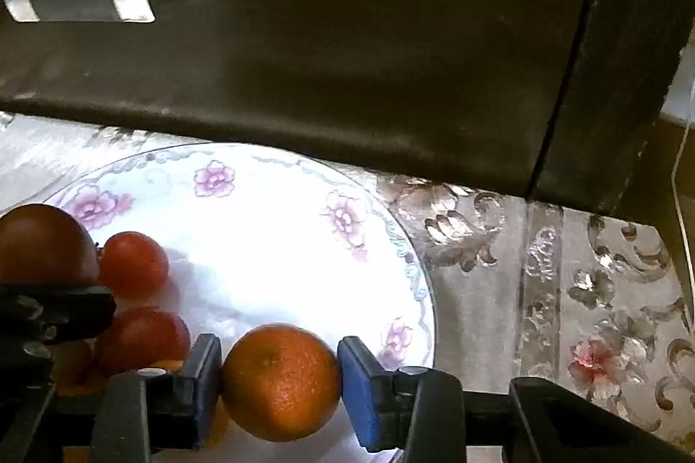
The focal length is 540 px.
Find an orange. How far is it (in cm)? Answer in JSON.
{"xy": [279, 380], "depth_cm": 12.2}
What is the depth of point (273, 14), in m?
0.224
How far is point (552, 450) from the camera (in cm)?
6.4
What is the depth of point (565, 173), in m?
0.228
